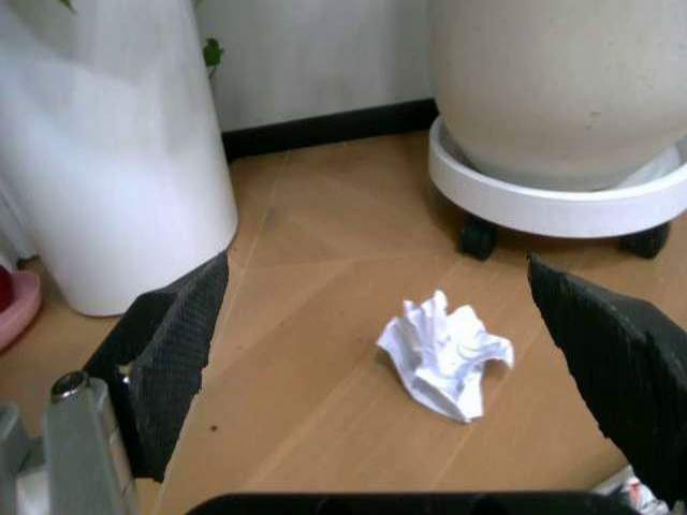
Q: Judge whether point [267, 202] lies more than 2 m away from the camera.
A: no
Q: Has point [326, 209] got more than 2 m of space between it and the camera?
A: no
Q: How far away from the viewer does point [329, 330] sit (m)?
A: 0.501
